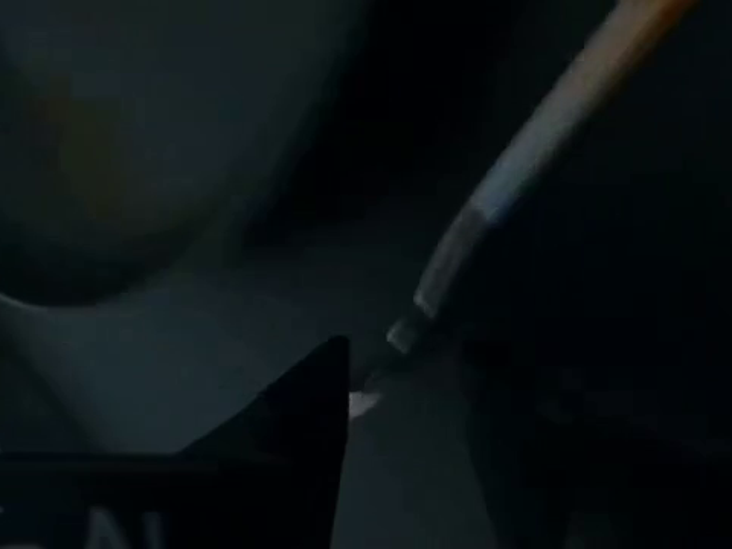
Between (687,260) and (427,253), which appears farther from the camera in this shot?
(427,253)

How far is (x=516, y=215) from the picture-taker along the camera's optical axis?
0.346 ft

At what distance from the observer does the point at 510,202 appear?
0.105 m

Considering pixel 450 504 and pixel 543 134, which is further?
pixel 450 504

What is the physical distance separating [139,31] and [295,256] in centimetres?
8.6

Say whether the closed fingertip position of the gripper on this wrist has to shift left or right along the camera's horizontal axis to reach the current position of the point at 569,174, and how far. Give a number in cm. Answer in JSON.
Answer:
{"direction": "right", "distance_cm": 3.0}

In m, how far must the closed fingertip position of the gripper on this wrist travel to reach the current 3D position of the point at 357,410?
0.036

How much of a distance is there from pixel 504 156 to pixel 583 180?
0.055 feet

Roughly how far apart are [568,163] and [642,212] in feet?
0.056

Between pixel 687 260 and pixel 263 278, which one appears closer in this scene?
pixel 687 260

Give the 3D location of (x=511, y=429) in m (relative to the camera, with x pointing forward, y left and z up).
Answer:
(0.078, -0.023, -0.025)

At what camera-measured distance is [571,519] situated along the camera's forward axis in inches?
2.47

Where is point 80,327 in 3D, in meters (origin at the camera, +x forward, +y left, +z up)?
(0.207, 0.120, -0.022)

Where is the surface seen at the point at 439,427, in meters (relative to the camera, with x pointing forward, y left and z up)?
(0.126, -0.019, -0.039)

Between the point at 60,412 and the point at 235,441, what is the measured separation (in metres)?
0.214

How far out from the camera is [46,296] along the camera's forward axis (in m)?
0.156

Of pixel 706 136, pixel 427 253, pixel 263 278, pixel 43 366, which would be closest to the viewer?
pixel 706 136

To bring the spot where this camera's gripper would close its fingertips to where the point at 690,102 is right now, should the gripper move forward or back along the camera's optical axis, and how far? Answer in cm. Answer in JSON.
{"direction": "back", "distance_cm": 2.2}

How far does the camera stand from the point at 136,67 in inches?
6.08

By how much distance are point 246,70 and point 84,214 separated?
8.7 cm

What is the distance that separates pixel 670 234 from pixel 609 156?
0.019m

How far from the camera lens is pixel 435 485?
130mm

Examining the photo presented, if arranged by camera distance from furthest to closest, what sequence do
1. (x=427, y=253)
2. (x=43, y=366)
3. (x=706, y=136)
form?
(x=43, y=366) → (x=427, y=253) → (x=706, y=136)

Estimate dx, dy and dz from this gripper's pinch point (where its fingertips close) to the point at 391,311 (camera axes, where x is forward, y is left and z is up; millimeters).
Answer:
(17, 4, 11)

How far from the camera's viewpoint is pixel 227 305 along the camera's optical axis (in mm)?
158

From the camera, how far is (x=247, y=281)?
15.1 centimetres

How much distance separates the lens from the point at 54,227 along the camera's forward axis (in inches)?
6.97
